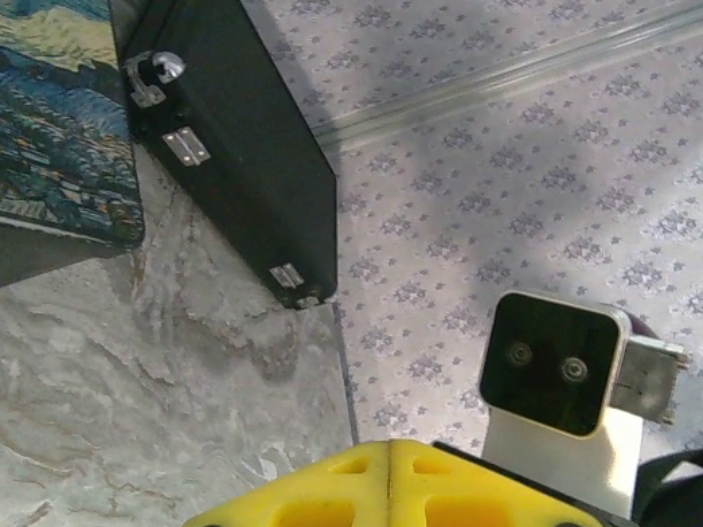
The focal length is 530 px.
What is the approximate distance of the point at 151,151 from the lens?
415 millimetres

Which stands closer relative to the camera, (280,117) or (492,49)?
(280,117)

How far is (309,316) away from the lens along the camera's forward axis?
2.161 feet

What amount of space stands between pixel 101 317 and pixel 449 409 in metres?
0.531

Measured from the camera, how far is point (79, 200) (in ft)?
0.721

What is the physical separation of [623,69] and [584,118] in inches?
3.94

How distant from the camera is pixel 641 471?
0.740 ft

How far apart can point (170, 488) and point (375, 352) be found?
480 millimetres

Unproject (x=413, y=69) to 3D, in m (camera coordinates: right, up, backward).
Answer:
(0.096, 0.301, -0.817)

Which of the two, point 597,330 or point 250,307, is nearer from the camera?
point 597,330

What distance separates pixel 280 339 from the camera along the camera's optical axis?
56.2 cm

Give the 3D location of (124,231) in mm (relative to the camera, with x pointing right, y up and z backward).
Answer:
(-102, 14, -241)

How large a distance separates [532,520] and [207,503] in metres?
0.367

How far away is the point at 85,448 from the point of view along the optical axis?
294 mm

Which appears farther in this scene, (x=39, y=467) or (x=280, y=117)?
(x=280, y=117)

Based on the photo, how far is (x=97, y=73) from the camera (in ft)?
0.828

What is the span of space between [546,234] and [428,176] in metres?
0.211

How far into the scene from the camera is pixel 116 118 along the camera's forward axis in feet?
0.841

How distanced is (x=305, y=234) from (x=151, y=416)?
0.231 m

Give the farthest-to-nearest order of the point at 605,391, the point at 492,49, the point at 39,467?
the point at 492,49 > the point at 39,467 > the point at 605,391

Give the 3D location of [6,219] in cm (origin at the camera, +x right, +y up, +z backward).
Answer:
(-11.8, 1.5, -18.5)

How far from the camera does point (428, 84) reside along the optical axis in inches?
33.63

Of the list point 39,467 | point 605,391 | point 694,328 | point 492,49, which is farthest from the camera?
point 492,49
